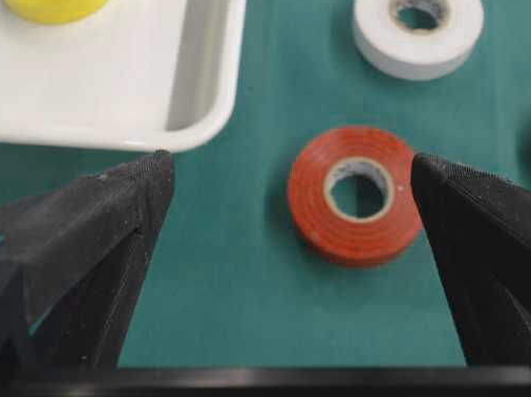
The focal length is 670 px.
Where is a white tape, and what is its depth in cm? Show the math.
Pixel: (408, 50)
Endpoints: (354, 12), (482, 28)
Span in the image = √((482 − 354)² + (28 − 12)²) = 129 px
True span ≈ 7.6 cm
Distance from the camera = focal length × true span / span in the image = 670 × 7.6 / 129 = 39.5 cm
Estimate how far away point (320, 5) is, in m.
0.422
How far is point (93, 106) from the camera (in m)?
0.388
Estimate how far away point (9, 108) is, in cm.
38.7
